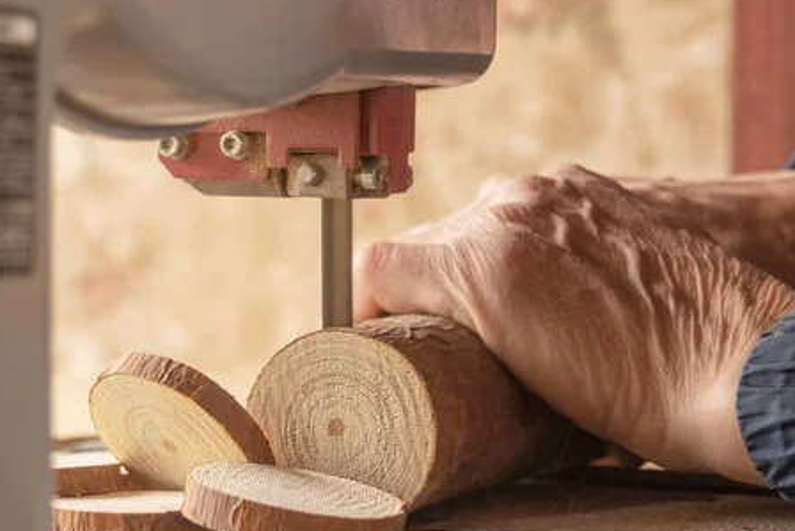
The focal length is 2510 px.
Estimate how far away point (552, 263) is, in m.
0.914
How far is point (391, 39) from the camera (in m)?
0.796
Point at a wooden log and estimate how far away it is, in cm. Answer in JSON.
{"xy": [410, 412], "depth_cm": 87.3}
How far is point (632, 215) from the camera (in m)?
0.954
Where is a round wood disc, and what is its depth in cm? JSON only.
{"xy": [295, 510], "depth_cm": 79.7}
